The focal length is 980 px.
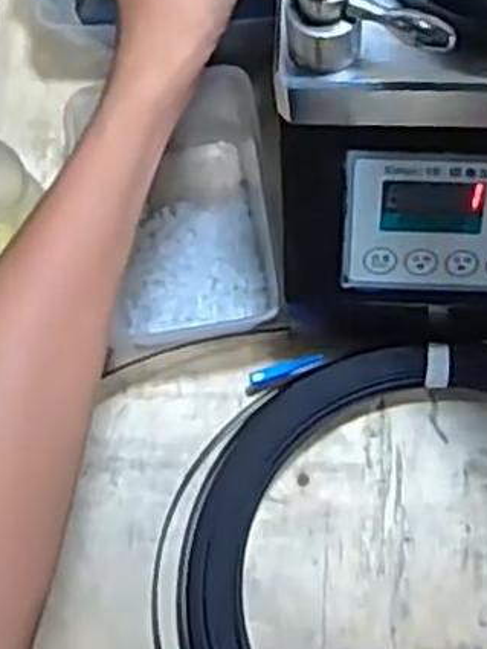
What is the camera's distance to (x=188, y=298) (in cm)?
63.8

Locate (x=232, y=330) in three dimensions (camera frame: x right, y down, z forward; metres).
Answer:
(-0.006, 0.004, 0.635)

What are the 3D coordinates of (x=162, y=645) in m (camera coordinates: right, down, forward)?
(-0.046, 0.188, 0.599)

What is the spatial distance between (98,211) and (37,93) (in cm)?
34.0

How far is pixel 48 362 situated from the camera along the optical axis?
0.389 meters

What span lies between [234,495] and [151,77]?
0.290m

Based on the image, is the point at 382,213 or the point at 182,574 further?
the point at 182,574

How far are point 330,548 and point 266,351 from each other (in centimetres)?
13.1

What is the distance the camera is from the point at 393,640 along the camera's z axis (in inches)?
23.33

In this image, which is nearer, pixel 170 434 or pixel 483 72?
pixel 483 72

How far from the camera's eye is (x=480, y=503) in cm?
60.8

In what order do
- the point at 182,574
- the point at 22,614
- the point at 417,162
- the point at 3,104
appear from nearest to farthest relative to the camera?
the point at 22,614 → the point at 417,162 → the point at 182,574 → the point at 3,104

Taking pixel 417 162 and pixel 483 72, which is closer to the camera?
pixel 483 72

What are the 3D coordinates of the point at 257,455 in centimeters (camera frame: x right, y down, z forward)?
(0.9, 8.1, 62.0)

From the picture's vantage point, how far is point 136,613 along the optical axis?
615 millimetres

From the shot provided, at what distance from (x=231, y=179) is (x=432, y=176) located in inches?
8.67

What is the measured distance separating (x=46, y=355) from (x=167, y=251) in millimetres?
278

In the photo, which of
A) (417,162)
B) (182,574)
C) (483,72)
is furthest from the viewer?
(182,574)

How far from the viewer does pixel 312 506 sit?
2.024 ft

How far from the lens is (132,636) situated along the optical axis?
2.002 feet

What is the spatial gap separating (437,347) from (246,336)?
0.422 ft

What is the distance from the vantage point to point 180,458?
2.090 ft

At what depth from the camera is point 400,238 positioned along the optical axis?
51.4 centimetres
